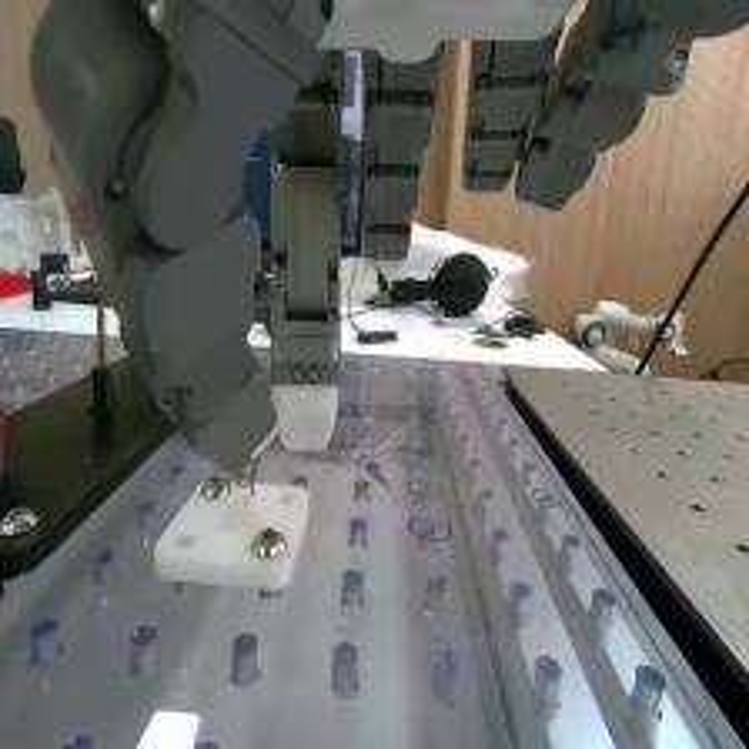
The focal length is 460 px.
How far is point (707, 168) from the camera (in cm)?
247.0
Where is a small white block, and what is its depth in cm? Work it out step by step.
Position in the image: (208, 543)
Edges: (162, 538), (302, 538)
Apparent size = 302 − 162 = 140 px
Actual size ≈ 4.1 cm
Distance = focal length × actual size / apparent size = 460 × 4.1 / 140 = 13.5 cm
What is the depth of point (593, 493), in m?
0.202
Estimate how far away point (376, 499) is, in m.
0.175
